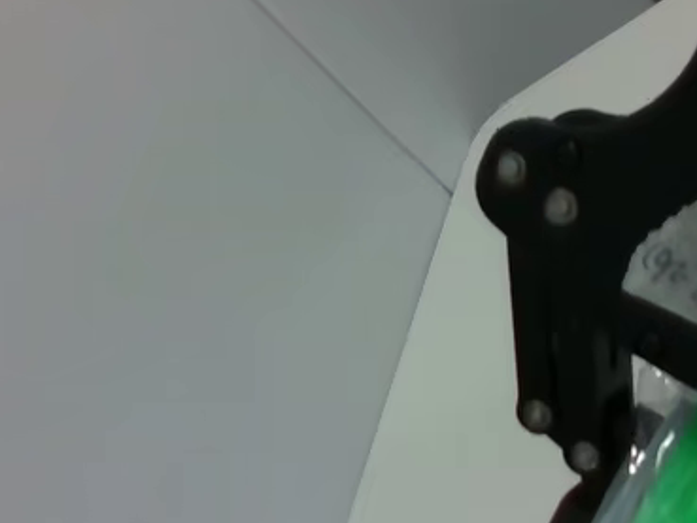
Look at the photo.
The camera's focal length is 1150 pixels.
Operator: From the viewpoint of this shot, is the surface at (399, 427) under 1 m away? Reply YES or NO.
Robot: YES.
Operator: How far away does the surface at (16, 461) sit from the point where this was shot, in m?
Robot: 0.427 m.
Operator: the surface at (82, 91) vs the surface at (571, 19), which is further away
Robot: The surface at (571, 19).
Operator: Range to the surface at (401, 333), in m?
Robot: 0.569 m.
Operator: Estimate the distance that separates the surface at (399, 427) and the surface at (16, 461). I need it in m.
Robot: 0.178 m.
